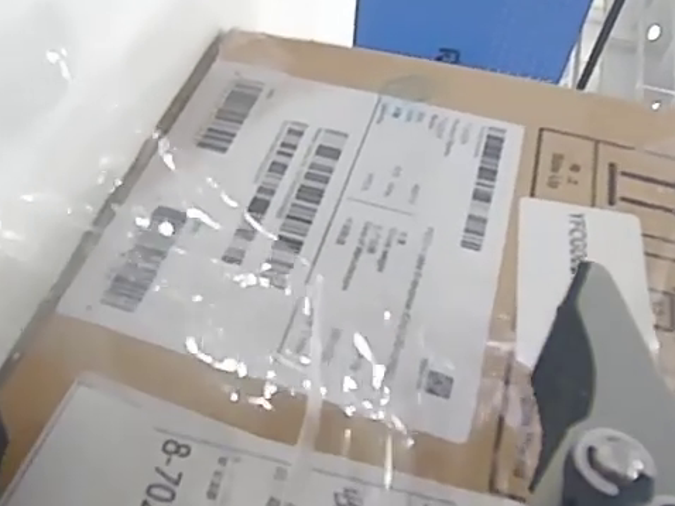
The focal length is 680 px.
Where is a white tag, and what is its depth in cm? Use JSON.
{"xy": [304, 238], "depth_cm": 17.1}
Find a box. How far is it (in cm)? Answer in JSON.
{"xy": [291, 304], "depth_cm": 15.9}
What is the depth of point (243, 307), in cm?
15.8
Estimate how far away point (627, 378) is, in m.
0.094
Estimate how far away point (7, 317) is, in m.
0.148
